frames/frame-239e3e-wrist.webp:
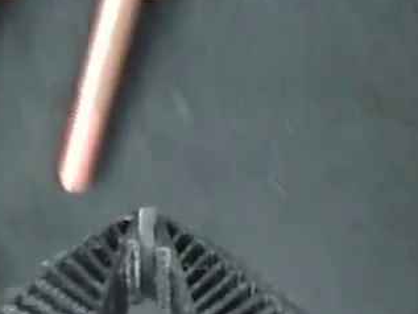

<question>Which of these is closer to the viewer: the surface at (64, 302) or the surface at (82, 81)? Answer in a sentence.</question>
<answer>Comparing how far the surface at (64, 302) and the surface at (82, 81) are from the camera, the nearer is the surface at (64, 302).</answer>
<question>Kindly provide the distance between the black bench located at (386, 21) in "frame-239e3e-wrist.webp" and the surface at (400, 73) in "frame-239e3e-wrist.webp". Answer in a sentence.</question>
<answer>The distance of the black bench located at (386, 21) in "frame-239e3e-wrist.webp" from the surface at (400, 73) in "frame-239e3e-wrist.webp" is about 1.5 centimetres.</answer>
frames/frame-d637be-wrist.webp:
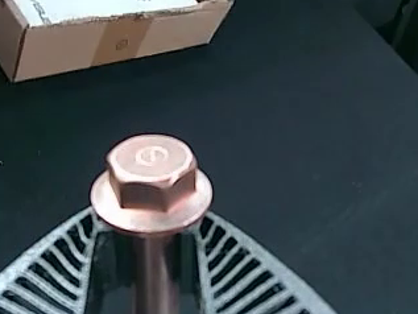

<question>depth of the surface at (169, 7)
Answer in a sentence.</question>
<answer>The surface at (169, 7) appears at a camera distance of 45.6 centimetres.</answer>
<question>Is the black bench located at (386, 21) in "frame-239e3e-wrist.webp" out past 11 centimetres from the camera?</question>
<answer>Yes.</answer>
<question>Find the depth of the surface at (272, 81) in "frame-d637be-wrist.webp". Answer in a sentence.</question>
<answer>The distance from the camera to the surface at (272, 81) in "frame-d637be-wrist.webp" is 52.6 centimetres.</answer>
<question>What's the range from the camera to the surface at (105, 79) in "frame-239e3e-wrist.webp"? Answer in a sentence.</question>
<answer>The distance between the lens and the surface at (105, 79) in "frame-239e3e-wrist.webp" is 16.5 centimetres.</answer>
